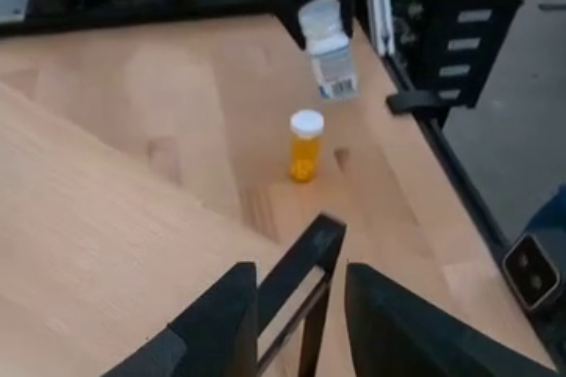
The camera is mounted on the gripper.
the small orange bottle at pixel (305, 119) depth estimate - 16.1 in
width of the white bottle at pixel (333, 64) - 1.4 in
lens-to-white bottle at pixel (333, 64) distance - 18.4 in
